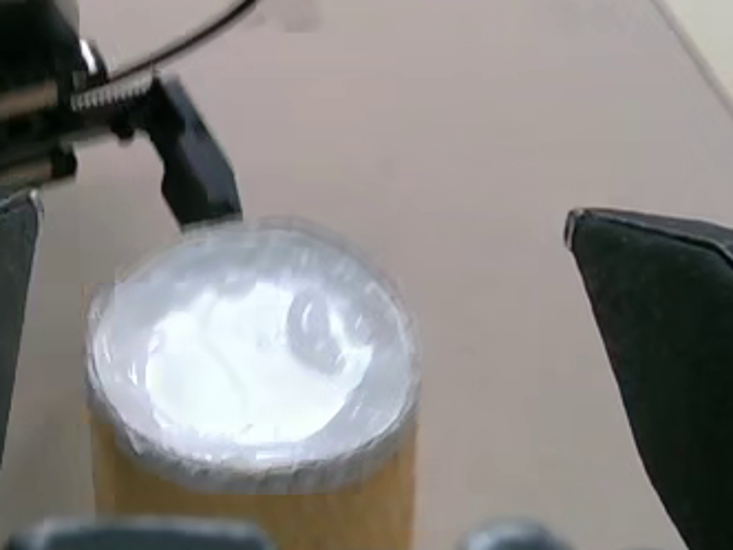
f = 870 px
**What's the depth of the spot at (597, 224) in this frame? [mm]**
102 mm

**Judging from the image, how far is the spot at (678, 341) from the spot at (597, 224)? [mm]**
19 mm

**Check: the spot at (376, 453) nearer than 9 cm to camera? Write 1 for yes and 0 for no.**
0

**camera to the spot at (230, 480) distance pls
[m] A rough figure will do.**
0.17 m

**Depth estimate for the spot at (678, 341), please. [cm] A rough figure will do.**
9 cm

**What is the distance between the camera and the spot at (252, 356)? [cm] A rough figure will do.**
19 cm

